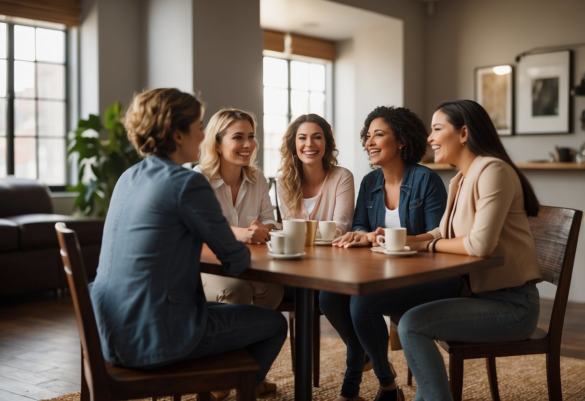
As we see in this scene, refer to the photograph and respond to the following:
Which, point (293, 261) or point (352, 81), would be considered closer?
point (293, 261)

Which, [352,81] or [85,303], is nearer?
[85,303]

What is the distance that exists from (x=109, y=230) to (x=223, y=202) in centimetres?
94

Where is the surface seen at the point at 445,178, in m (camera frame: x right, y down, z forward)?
(1.38, -0.20, 5.56)

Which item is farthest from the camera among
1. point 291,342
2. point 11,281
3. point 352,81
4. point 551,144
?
point 352,81

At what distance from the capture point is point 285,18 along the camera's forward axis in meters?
6.06

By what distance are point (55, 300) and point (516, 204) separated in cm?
369

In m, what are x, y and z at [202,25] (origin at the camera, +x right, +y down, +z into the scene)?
(-0.70, -1.36, 4.80)

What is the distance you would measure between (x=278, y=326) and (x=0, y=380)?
1.65 meters

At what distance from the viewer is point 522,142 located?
5.54m

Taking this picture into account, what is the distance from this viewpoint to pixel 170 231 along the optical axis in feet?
5.00

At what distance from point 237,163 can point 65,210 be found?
3.28 meters

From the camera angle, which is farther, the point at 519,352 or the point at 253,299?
the point at 253,299

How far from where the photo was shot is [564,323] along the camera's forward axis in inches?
153

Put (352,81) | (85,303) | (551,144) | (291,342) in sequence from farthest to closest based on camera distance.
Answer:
1. (352,81)
2. (551,144)
3. (291,342)
4. (85,303)

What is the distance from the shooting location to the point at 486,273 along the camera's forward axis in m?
1.87

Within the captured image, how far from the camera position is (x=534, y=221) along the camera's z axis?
7.14 feet

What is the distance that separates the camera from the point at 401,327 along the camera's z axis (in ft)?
5.84

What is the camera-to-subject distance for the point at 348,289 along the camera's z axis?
53.4 inches

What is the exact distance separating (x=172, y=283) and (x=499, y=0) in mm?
5137

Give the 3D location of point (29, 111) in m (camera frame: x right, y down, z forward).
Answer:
(-2.26, -0.77, 5.31)

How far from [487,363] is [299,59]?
5146 mm

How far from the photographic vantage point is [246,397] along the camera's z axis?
5.20ft
